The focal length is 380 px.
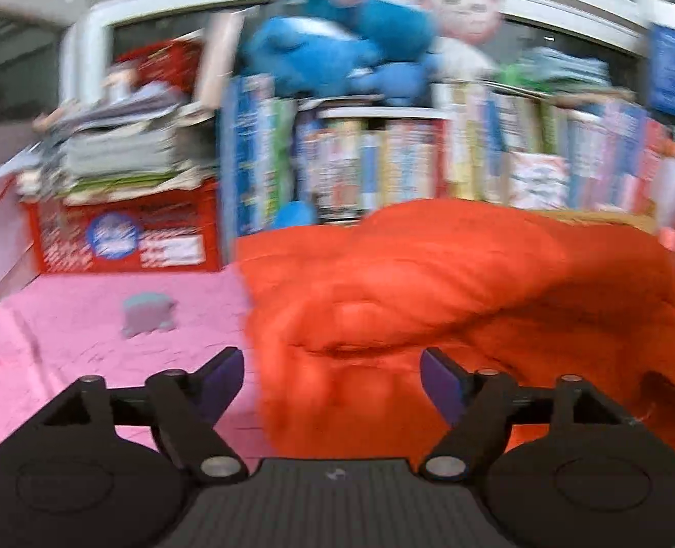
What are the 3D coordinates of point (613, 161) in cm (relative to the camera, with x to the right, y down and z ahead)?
(55.0, -21.9, 59.3)

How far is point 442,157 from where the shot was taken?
56.1cm

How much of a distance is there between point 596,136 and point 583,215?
0.154m

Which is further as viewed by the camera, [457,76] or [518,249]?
[457,76]

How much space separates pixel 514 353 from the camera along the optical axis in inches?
10.61

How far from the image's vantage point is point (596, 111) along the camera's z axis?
55.9cm

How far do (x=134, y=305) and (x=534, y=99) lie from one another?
72.5 cm

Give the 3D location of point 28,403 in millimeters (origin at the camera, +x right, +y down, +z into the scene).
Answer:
(-273, 118, 242)

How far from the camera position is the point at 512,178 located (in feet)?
1.869

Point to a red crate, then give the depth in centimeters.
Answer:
(126, 239), 53.2 centimeters

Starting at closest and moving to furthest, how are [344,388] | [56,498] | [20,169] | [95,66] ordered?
[56,498], [344,388], [20,169], [95,66]

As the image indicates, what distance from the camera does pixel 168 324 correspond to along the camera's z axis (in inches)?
15.34

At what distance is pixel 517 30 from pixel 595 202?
1.363ft

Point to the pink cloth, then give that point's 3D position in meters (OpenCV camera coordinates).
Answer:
(70, 321), at (-0.333, 0.062, 0.393)

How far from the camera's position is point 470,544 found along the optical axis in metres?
0.043

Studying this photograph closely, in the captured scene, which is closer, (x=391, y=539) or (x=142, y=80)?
(x=391, y=539)

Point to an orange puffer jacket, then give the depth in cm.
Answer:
(464, 300), 22.4 cm

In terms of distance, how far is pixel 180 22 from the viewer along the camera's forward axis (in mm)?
615

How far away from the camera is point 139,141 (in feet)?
1.462

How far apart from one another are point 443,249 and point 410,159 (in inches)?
15.71
